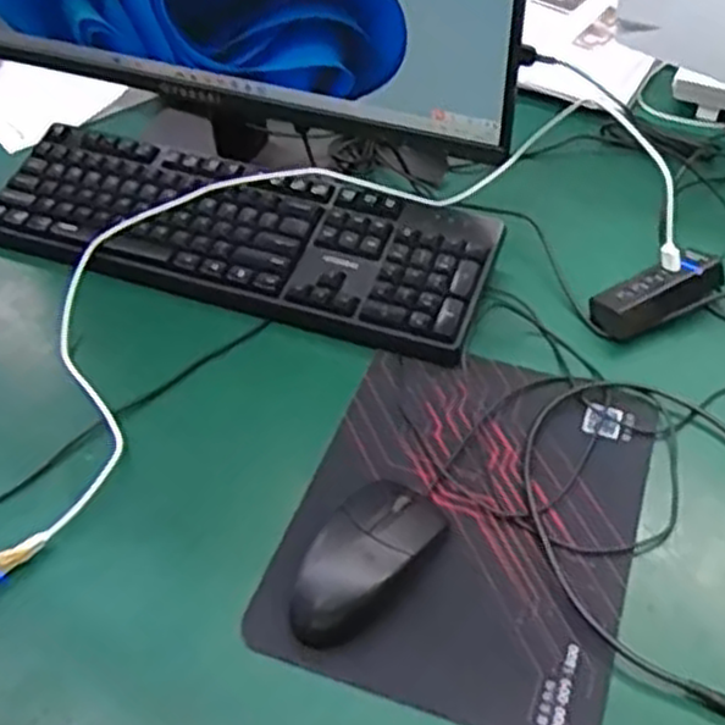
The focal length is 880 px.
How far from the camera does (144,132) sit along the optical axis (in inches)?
35.92

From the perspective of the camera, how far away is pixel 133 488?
2.014 feet

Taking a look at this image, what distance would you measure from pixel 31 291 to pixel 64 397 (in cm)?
15.9

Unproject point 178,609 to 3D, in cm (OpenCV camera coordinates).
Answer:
(-11.1, 15.0, 55.8)

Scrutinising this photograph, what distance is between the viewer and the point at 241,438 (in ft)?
2.111

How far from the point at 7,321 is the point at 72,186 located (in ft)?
0.439

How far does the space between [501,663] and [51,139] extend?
2.044 feet

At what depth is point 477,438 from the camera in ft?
2.033

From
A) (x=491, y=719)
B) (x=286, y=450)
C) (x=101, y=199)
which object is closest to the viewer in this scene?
(x=491, y=719)

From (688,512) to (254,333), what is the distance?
1.144 ft

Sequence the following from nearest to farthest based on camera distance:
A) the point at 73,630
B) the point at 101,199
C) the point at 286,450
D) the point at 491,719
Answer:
the point at 491,719, the point at 73,630, the point at 286,450, the point at 101,199

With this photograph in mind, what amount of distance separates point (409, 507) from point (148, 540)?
0.563 feet

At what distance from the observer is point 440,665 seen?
52.1 centimetres

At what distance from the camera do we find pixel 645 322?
0.673 m

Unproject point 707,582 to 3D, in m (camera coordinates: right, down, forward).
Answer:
(0.214, 0.136, 0.547)

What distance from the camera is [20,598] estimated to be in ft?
1.877

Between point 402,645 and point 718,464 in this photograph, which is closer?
point 402,645

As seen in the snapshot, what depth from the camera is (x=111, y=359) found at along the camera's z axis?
68.7cm

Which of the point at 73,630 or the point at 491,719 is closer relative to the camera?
the point at 491,719

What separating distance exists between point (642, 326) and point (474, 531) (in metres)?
0.223

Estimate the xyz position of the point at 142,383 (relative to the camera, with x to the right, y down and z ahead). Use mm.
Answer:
(-164, 15, 671)

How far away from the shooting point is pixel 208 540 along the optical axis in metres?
0.589

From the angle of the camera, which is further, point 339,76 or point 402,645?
point 339,76
